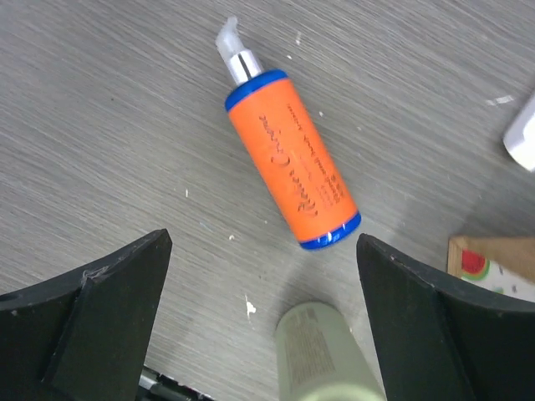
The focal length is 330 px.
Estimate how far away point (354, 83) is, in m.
0.284
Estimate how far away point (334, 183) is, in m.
0.241
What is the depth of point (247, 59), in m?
0.247
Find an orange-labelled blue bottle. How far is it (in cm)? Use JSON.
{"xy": [270, 119], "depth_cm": 23.2}
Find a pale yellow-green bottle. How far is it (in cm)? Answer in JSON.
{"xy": [322, 367], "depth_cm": 20.4}
